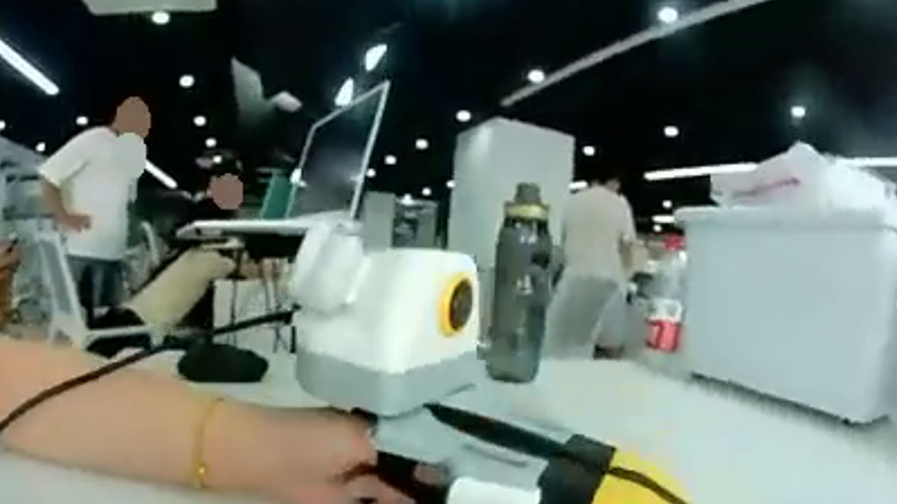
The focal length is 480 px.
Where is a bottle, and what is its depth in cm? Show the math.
Location: (527, 246)
Endpoints: (495, 280), (551, 285)
Span in pixels = sqrt((551 - 495)^2 + (285 - 280)^2) = 56 px
Real span ≈ 7.1 cm
Depth = focal length * real span / span in pixels = 480 * 7.1 / 56 = 60.9 cm
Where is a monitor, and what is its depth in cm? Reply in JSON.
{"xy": [340, 140], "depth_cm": 83.5}
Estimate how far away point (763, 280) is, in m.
0.529
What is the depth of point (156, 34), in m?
3.191
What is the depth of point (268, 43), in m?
0.928
